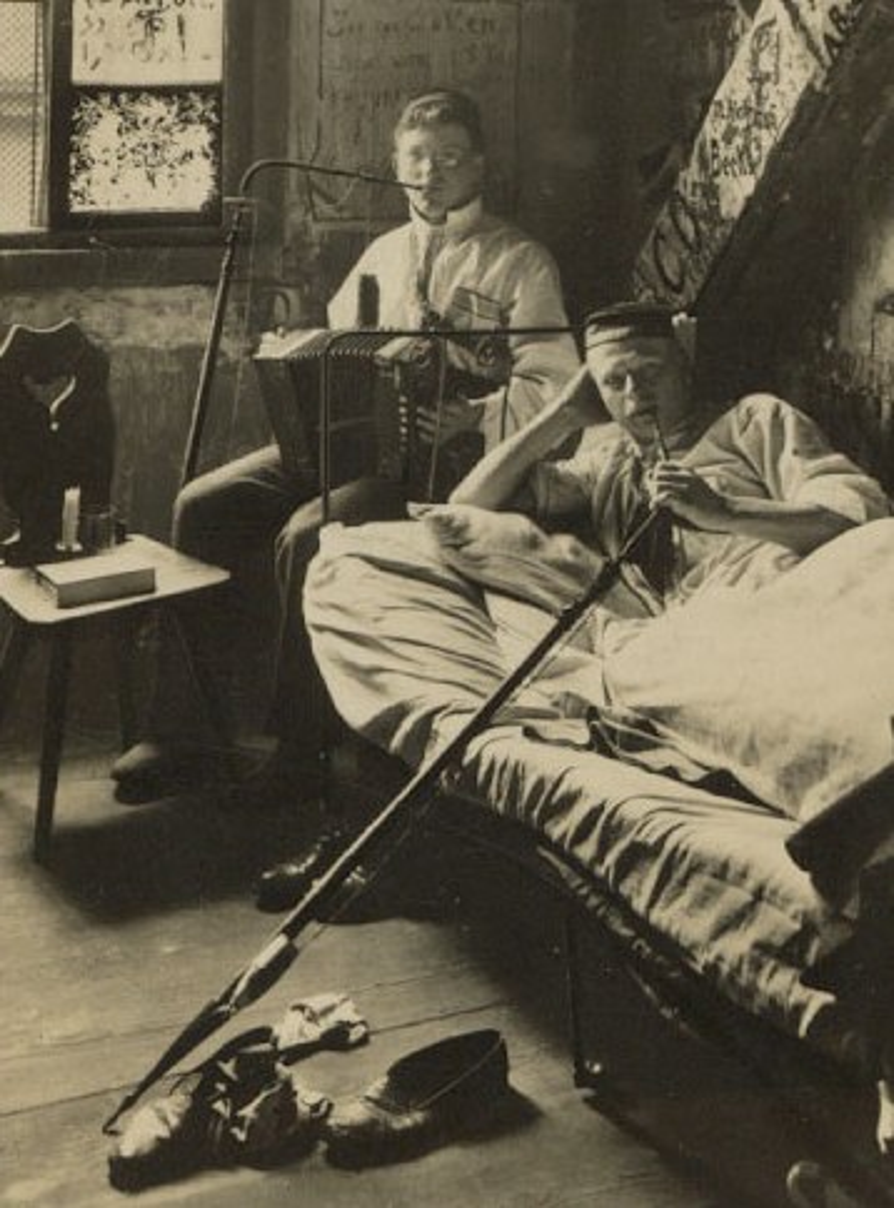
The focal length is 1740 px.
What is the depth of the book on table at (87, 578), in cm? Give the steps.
Edge pixels: (39, 584), (154, 566)
Real size across the view ≈ 25.4 cm
Apparent size = √((154 - 39)² + (584 - 566)²) = 116 px
Distance = focal length × real size / apparent size = 1740 × 25.4 / 116 = 381.0 cm
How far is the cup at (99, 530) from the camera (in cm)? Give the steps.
Edge pixels: (97, 505), (97, 553)
Real size across the view ≈ 10.9 cm
Apparent size = 553 - 505 = 48 px
Distance = focal length × real size / apparent size = 1740 × 10.9 / 48 = 395.1 cm
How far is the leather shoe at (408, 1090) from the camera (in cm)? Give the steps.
Edge pixels: (323, 1141), (509, 1062)
Real size across the view ≈ 31.2 cm
Apparent size = √((509 - 323)² + (1141 - 1062)²) = 202 px
Distance = focal length × real size / apparent size = 1740 × 31.2 / 202 = 268.8 cm
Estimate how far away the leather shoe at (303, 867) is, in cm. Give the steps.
Edge pixels: (255, 903), (349, 840)
Real size across the view ≈ 23.0 cm
Apparent size = √((349 - 255)² + (903 - 840)²) = 113 px
Distance = focal length × real size / apparent size = 1740 × 23.0 / 113 = 354.2 cm
